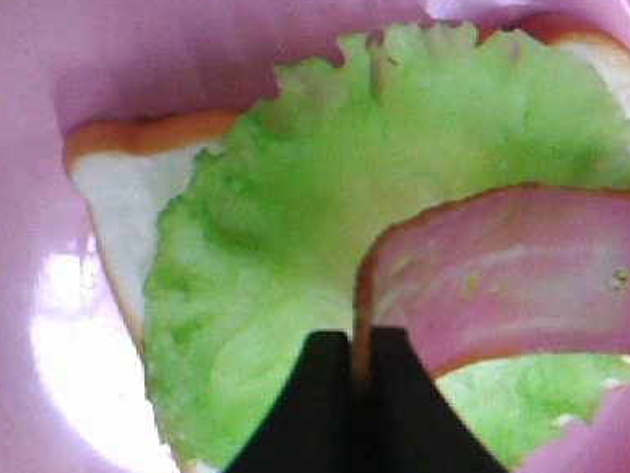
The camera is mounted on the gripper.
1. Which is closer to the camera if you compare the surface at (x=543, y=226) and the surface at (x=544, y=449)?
surface at (x=543, y=226)
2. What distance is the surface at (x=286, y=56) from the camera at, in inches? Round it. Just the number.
7
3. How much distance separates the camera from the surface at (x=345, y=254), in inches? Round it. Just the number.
6
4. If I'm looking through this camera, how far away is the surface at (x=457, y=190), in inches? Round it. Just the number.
6
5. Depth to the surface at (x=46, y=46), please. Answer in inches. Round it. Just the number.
6
